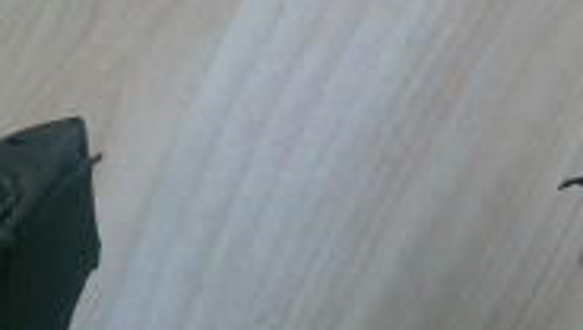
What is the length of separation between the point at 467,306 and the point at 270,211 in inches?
1.98

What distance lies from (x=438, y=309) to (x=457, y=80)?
0.056 meters

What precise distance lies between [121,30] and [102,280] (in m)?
0.074

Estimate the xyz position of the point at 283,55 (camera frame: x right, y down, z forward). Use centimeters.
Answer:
(-0.2, -2.9, 18.2)

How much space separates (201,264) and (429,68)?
0.241 feet

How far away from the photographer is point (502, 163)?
6.16 inches

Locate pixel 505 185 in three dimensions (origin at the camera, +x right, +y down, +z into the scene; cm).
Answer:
(4.8, 0.5, 15.4)

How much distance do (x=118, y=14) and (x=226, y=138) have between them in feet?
0.184

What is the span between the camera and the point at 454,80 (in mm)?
167

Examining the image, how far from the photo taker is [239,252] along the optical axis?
16.3 cm

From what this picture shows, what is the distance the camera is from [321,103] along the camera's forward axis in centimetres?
17.3

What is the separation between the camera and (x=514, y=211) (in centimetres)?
15.2

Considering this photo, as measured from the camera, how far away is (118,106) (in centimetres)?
18.7

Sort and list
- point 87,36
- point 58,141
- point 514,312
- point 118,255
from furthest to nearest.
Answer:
point 87,36
point 118,255
point 514,312
point 58,141

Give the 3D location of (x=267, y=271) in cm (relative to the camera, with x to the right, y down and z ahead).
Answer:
(-0.6, 2.5, 15.9)

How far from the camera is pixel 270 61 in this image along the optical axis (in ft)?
0.596

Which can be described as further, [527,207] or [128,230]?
[128,230]

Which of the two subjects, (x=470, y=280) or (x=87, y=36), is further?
(x=87, y=36)

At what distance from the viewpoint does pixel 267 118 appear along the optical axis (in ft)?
0.574

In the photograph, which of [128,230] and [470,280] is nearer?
[470,280]

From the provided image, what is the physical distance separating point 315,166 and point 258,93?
27 millimetres

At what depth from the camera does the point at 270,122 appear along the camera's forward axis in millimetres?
174

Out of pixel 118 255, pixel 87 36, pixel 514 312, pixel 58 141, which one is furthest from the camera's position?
pixel 87 36
